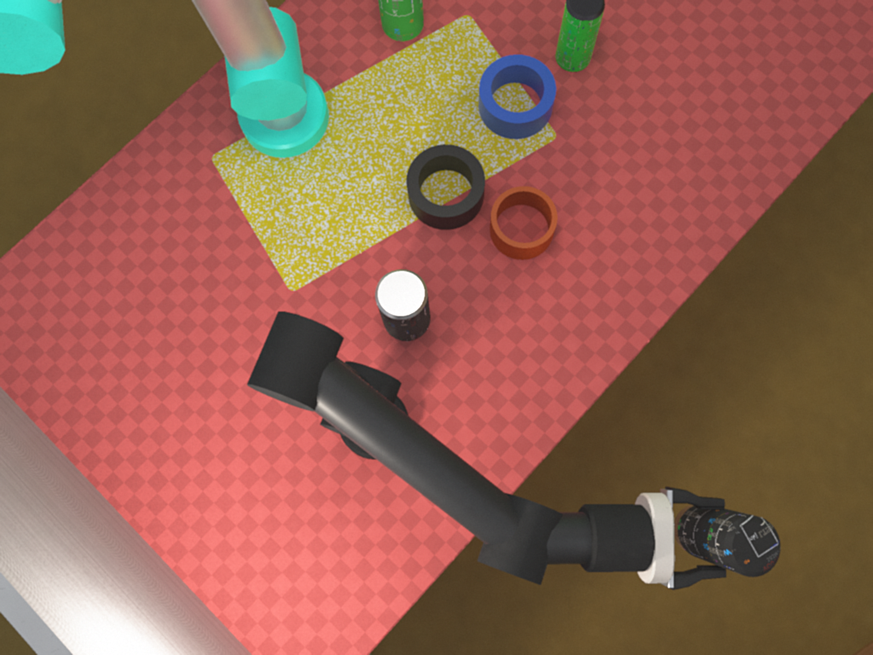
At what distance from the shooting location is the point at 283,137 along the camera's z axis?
1.191 meters

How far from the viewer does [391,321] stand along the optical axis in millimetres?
1054

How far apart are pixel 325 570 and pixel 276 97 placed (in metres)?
0.616

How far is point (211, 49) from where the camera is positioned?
2035 millimetres

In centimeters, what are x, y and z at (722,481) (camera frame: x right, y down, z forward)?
(60.1, 32.3, 174.1)

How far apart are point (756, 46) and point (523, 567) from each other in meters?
0.873

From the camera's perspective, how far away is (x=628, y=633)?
167.0 centimetres

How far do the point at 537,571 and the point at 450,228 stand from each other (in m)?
0.517

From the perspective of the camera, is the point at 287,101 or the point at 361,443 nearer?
the point at 361,443

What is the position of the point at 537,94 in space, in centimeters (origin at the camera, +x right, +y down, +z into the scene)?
(15.1, -34.8, 123.6)

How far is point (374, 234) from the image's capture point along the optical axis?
1.187 m

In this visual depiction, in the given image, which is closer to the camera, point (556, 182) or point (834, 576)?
point (556, 182)

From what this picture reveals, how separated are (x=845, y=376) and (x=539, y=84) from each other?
1043 mm

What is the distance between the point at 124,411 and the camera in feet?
3.712

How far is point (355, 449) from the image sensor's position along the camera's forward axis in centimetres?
107.5

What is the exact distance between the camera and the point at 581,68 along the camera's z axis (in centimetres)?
123.5

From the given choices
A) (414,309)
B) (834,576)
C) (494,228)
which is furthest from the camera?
(834,576)
